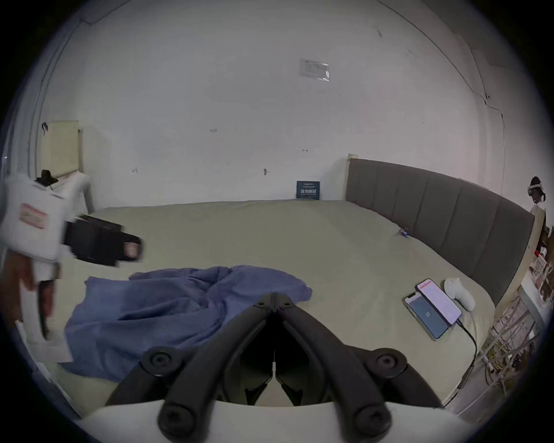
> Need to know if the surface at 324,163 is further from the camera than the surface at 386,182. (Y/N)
Y
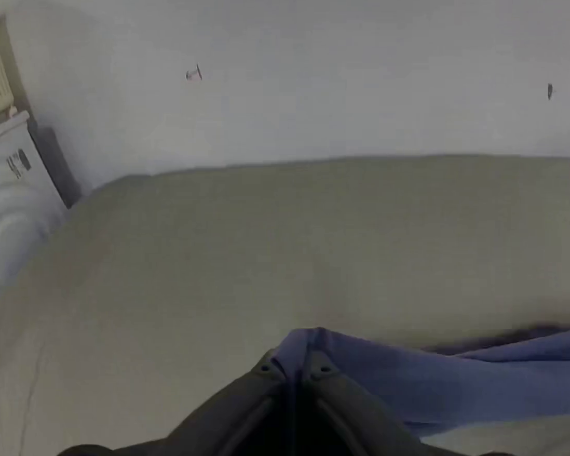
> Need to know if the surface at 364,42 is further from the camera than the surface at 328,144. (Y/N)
N
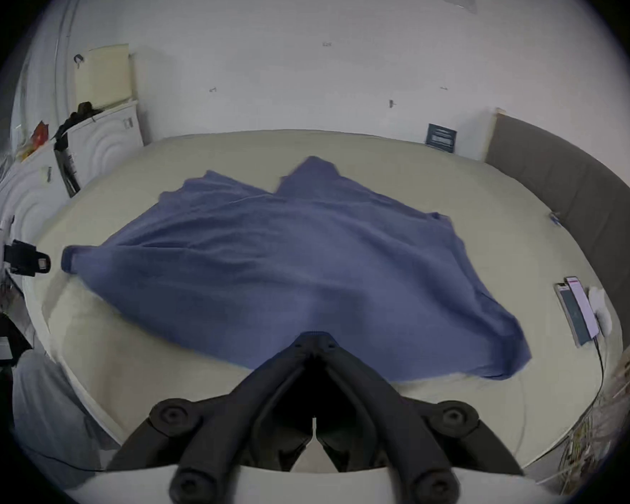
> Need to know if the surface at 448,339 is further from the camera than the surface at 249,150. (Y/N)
N
